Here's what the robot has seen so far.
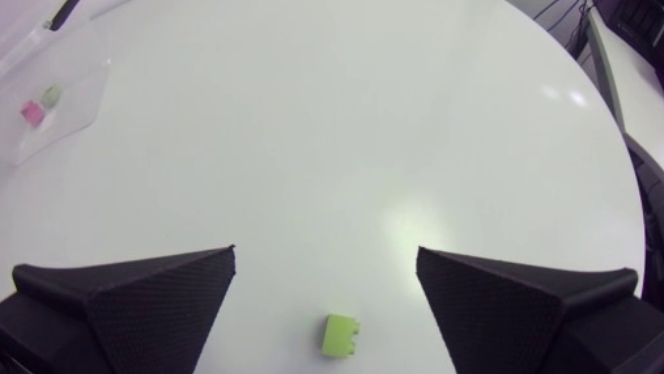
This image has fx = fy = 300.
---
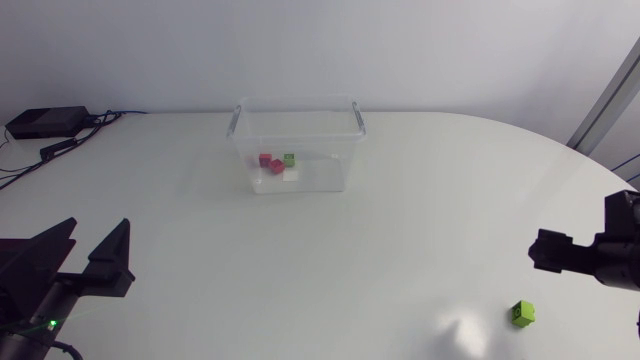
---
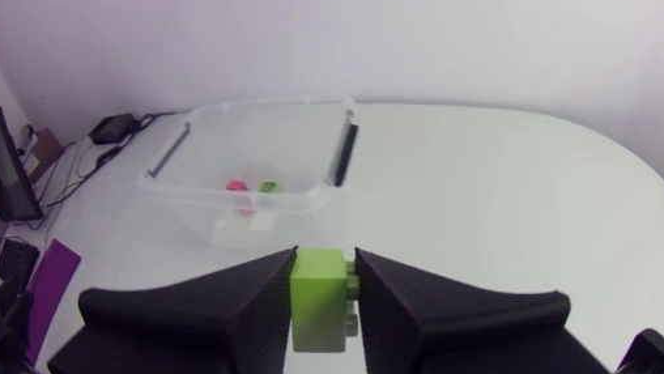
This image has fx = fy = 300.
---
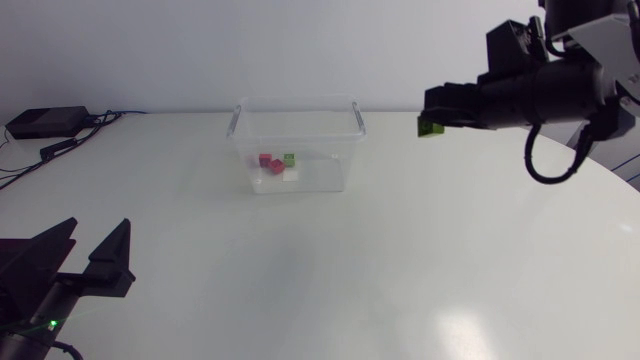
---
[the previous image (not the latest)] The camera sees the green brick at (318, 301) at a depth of 9 centimetres.
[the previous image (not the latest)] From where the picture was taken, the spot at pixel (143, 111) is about 93 centimetres away.
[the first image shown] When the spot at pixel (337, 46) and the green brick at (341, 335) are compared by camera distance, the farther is the spot at pixel (337, 46).
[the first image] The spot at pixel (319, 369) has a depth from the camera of 21 centimetres.
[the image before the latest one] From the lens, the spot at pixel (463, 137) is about 54 centimetres away.
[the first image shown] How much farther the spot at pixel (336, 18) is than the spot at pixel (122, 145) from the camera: 9 centimetres.
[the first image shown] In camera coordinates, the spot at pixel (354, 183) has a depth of 28 centimetres.
